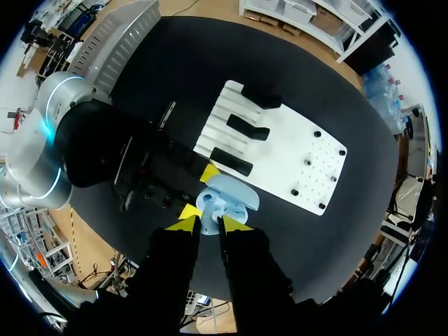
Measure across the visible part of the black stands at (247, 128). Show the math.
Real span ≈ 6.5 cm
Edge pixels: (227, 120), (266, 136)
Apparent span = √((266 − 227)² + (136 − 120)²) = 42 px
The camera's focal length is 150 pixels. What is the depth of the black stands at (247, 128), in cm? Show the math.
Distance = focal length × real span ÷ apparent span = 150 × 6.5 ÷ 42 = 23.2 cm
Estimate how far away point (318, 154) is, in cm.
23.5
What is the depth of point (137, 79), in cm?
26.4
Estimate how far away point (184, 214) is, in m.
0.136
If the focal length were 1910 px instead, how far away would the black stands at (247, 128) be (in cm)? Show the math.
Distance = focal length × real span ÷ apparent span = 1910 × 6.5 ÷ 42 = 295.6 cm
